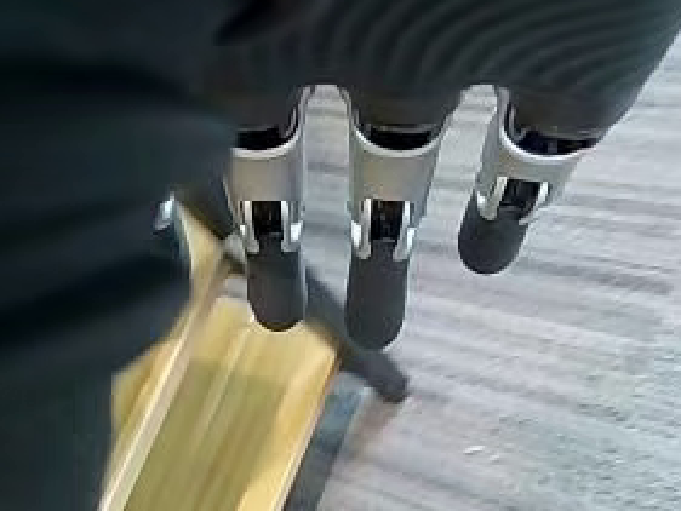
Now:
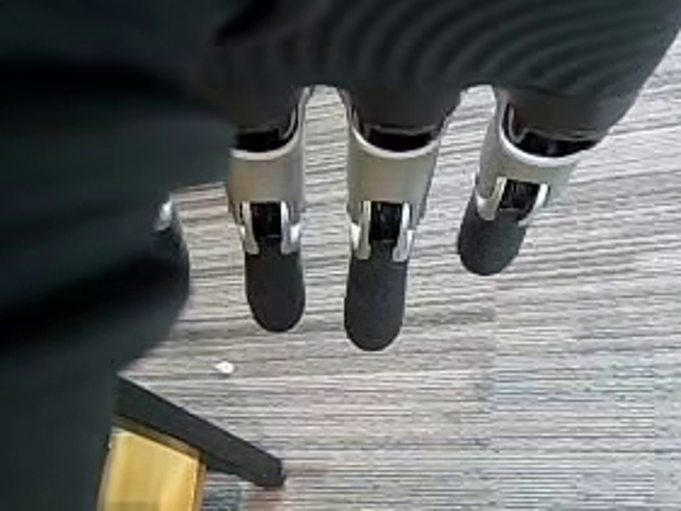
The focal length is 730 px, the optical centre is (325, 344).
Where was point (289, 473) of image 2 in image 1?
[412, 393]
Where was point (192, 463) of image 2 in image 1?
[329, 356]
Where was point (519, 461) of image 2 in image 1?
[651, 444]
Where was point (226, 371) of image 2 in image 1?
hidden
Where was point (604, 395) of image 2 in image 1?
out of view
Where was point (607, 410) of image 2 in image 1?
out of view
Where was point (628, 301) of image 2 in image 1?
out of view
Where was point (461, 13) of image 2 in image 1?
on the gripper
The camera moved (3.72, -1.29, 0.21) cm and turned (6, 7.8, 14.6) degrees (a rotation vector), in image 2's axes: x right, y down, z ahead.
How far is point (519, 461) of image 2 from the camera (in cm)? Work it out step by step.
In image 1: (651, 444)
Lens distortion: small
Corrected for the turn = (651, 444) rotated by (-6, -7.8, -14.6) degrees = (566, 445)
Shift in x = 566 − 519 = 47 px
Pixels from centre = 566 − 325 = 241 px
Depth = (focal length × move right − pixels from centre × move ahead) / shift = (730 × 3.72 − 241 × 0.21) / 47 = (2715.6 − 50.61) / 47 = 2664.99 / 47 = 56.7 cm
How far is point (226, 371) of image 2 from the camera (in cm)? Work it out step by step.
In image 1: hidden, so can't triangulate
Depth ≈ 70.7 cm
